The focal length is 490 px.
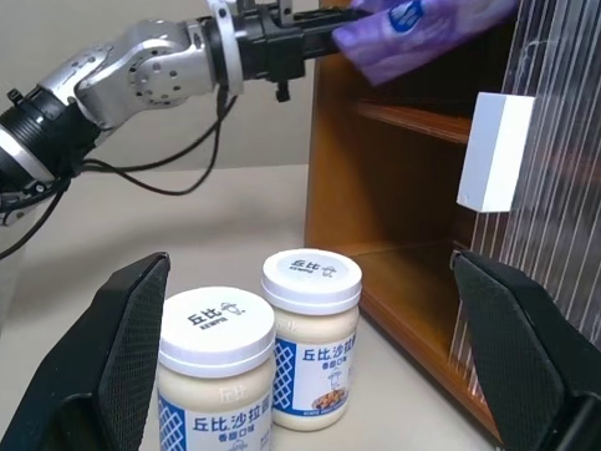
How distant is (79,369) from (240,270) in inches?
14.81

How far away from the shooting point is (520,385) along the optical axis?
80mm

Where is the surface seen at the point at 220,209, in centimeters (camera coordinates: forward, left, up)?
(57.5, 9.4, 1.8)

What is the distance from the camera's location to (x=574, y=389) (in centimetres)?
6.9

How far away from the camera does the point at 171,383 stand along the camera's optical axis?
202mm

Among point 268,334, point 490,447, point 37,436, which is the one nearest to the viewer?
point 37,436

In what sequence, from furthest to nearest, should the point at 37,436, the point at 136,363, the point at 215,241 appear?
the point at 215,241 > the point at 136,363 > the point at 37,436

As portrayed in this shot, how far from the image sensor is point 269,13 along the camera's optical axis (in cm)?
35.6

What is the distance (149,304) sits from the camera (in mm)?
92

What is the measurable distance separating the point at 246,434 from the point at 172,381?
41 millimetres

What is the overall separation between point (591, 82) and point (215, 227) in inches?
15.44

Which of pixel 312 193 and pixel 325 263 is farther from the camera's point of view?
pixel 312 193

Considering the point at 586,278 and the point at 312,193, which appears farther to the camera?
the point at 312,193

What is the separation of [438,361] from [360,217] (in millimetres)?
170

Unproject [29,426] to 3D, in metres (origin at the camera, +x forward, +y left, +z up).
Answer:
(0.060, 0.035, -0.026)

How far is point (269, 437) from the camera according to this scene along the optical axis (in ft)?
0.75

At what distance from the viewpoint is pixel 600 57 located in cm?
19.8

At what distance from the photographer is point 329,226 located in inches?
16.99

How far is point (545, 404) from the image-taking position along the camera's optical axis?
0.07 meters

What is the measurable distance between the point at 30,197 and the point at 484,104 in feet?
0.96

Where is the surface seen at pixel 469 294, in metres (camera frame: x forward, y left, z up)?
(0.104, -0.035, -0.014)

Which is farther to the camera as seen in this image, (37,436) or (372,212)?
(372,212)

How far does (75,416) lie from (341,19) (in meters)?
0.34
